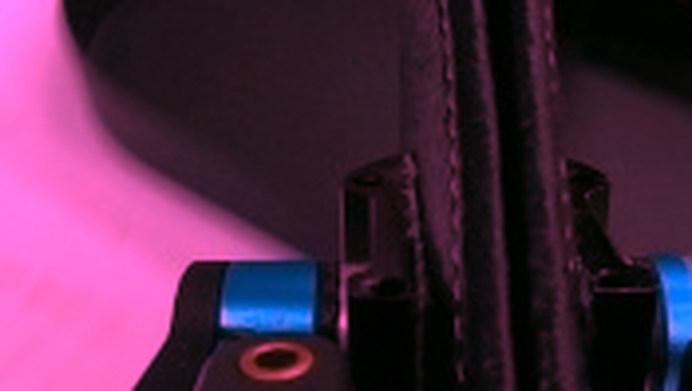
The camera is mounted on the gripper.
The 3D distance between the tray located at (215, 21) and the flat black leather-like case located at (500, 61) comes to 255 mm.
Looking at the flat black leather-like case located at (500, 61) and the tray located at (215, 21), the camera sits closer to the flat black leather-like case.
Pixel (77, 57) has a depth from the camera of 265 mm.
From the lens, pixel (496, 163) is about 78 mm away.
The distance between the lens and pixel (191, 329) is 90 mm.
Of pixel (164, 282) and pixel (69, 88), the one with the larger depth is pixel (69, 88).
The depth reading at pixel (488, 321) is 72 mm.
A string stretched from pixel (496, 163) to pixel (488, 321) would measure 15 mm.
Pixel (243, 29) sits 320 mm from the camera.
